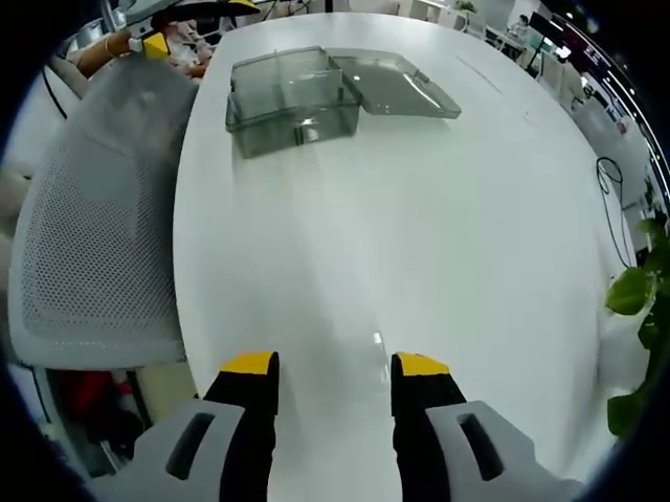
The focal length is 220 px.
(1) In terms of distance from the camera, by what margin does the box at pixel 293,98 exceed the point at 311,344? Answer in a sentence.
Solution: Relative to the camera, the box at pixel 293,98 is deeper than the point at 311,344 by 70 millimeters.
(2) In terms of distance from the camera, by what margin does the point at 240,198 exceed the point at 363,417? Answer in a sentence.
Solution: Relative to the camera, the point at 240,198 is deeper than the point at 363,417 by 47 millimeters.
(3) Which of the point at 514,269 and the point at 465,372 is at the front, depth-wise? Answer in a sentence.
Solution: Between the point at 465,372 and the point at 514,269, the nearer to the camera turns out to be the point at 465,372.
